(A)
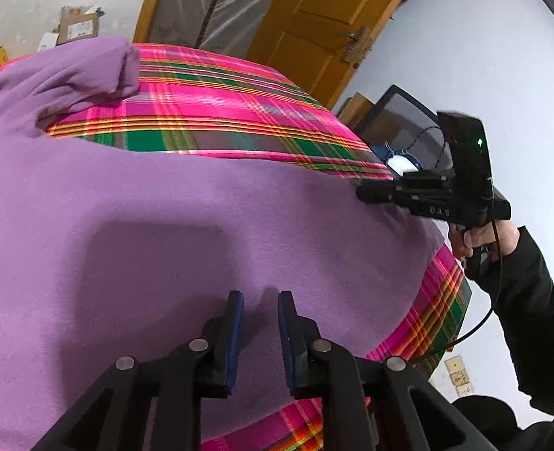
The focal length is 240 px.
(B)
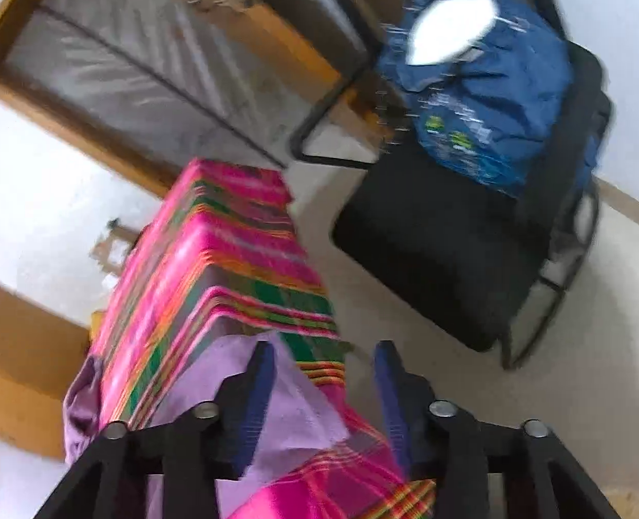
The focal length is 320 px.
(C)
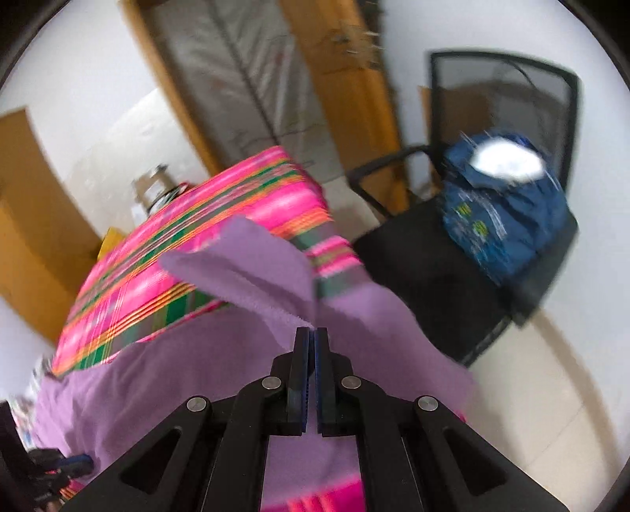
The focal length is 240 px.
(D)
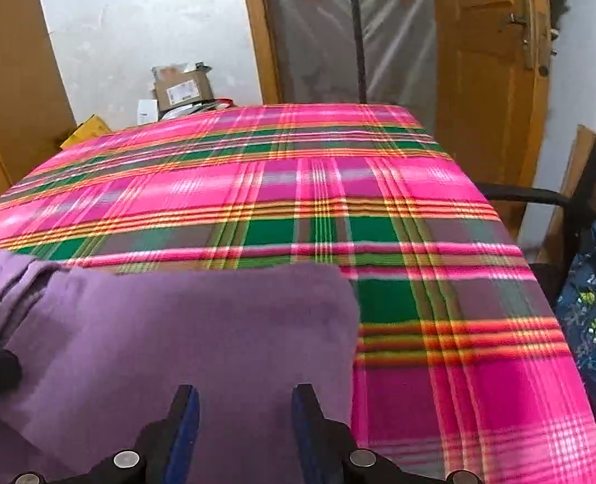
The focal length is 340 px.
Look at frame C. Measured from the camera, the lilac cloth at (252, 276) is twenty centimetres away.
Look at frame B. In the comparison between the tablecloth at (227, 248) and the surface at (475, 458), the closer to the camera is the surface at (475, 458).
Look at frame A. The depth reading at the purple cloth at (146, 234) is twelve centimetres.
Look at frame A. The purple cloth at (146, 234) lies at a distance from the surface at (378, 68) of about one hundred twenty-six centimetres.
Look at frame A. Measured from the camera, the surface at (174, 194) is fifteen centimetres away.
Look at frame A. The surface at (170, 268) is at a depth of twelve centimetres.
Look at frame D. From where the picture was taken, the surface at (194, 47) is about one hundred twenty-four centimetres away.
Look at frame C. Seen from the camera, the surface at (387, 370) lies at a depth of thirteen centimetres.
